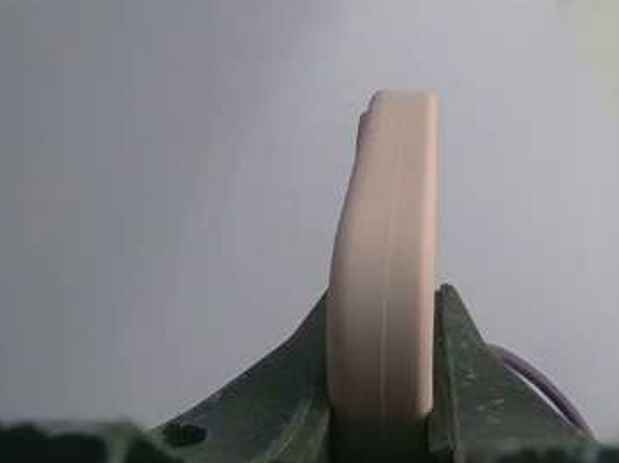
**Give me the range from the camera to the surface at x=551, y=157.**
87.6 cm

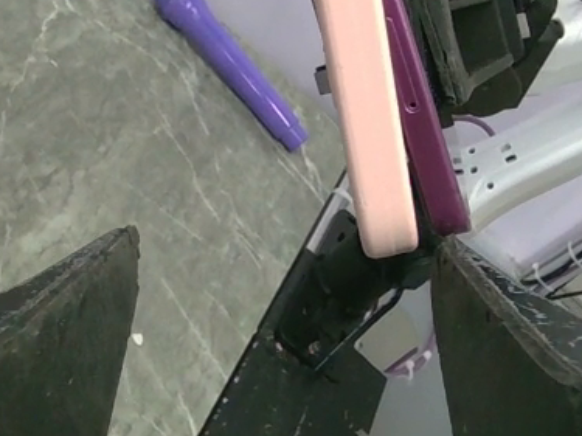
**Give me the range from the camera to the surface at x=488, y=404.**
10.1 cm

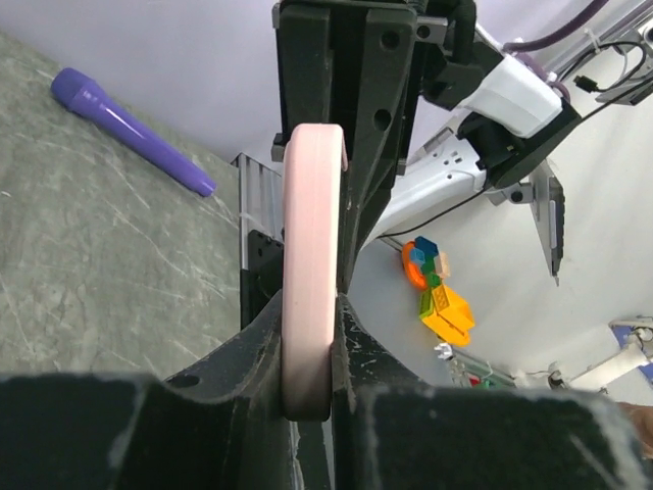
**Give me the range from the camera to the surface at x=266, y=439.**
7.9 cm

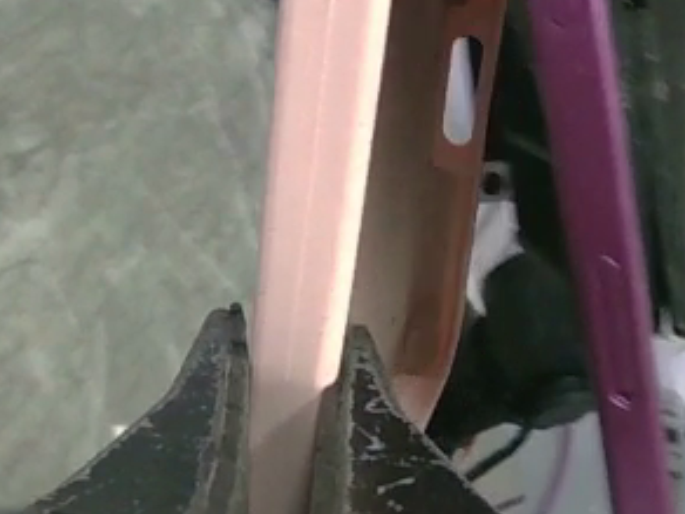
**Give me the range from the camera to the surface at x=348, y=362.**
12.1 cm

